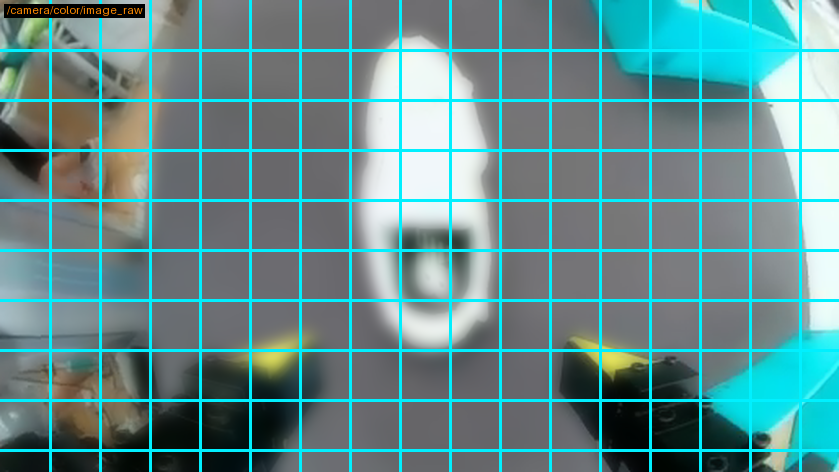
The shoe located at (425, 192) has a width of 9.1cm.
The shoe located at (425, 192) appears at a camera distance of 23.5cm.
